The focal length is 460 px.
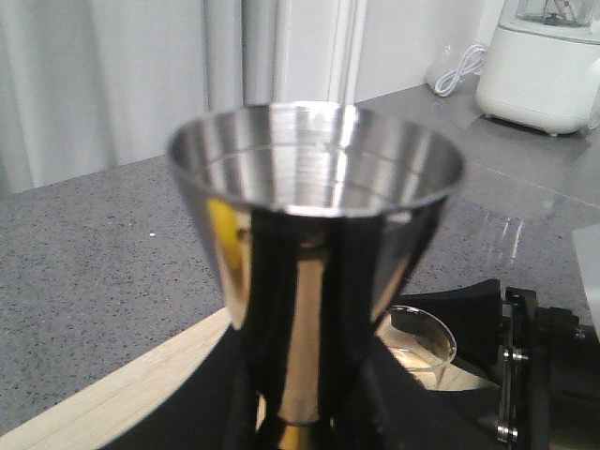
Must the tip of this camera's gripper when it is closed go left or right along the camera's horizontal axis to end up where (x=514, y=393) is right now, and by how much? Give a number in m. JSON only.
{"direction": "right", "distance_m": 0.108}

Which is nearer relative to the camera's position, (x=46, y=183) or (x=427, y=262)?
(x=427, y=262)

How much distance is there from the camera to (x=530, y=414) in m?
0.217

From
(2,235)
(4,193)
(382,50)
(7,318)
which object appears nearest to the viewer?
(7,318)

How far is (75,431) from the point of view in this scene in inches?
10.38

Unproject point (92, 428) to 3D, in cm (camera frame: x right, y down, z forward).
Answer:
(-11.9, 12.7, 26.6)

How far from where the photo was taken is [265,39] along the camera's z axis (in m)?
0.697

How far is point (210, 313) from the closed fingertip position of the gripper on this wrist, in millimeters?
277

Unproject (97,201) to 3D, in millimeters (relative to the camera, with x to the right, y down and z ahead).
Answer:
(-226, -5, 516)

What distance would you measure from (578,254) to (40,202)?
501 millimetres

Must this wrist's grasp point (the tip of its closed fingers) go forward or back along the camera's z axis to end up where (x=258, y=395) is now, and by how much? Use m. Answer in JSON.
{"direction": "back", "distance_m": 0.041}

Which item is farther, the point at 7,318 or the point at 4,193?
the point at 4,193

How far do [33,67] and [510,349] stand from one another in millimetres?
502

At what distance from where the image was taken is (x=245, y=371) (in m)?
0.080

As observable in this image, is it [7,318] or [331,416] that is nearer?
[331,416]

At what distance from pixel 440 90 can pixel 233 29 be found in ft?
1.693

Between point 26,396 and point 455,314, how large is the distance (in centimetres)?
28.2

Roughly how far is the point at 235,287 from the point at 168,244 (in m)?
0.406

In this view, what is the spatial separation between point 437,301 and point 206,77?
0.473m

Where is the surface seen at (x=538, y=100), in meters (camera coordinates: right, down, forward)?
(0.400, -0.177, 0.785)

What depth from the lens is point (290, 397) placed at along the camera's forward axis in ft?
0.256

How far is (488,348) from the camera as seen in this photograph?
0.301 metres

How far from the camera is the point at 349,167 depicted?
0.115m

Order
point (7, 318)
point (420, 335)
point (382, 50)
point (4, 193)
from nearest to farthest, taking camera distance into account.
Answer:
point (420, 335)
point (7, 318)
point (4, 193)
point (382, 50)

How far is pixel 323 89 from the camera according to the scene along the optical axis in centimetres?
83.1

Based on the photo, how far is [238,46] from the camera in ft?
2.174

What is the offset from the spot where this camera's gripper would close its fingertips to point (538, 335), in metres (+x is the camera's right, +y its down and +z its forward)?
(0.126, 0.035, 0.130)
